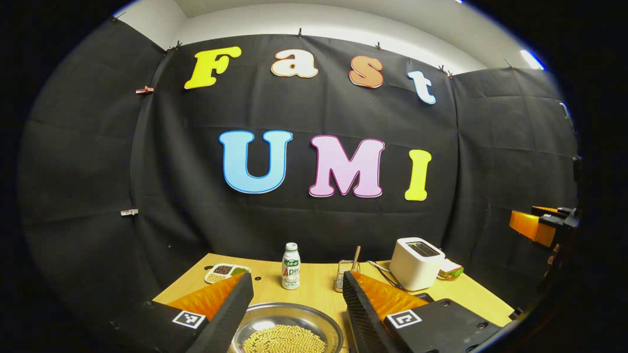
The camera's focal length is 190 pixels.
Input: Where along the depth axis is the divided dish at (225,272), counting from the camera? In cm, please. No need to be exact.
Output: 58
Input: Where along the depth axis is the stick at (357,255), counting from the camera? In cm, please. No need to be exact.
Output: 62
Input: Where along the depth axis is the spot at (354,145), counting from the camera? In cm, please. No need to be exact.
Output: 88
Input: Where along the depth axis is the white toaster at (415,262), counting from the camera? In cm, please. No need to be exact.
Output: 51
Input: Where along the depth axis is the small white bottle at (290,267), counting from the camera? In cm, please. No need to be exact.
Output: 54
